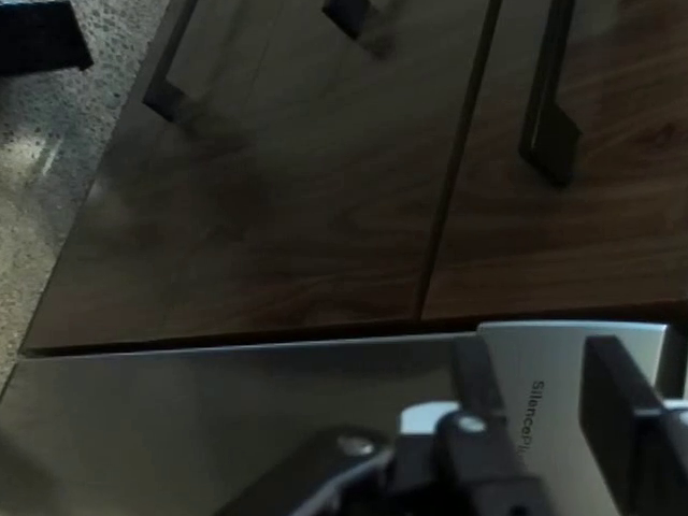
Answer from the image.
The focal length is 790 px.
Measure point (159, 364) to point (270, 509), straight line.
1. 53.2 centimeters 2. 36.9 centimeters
1.
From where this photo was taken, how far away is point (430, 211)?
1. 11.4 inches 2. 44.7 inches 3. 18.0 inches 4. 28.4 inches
3.
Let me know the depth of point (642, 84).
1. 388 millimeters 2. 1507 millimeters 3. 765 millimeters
1.
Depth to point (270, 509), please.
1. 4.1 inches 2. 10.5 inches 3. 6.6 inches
1.
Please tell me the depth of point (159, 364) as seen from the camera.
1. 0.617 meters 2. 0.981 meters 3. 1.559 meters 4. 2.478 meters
1.
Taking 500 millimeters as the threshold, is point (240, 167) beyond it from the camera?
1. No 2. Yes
2.
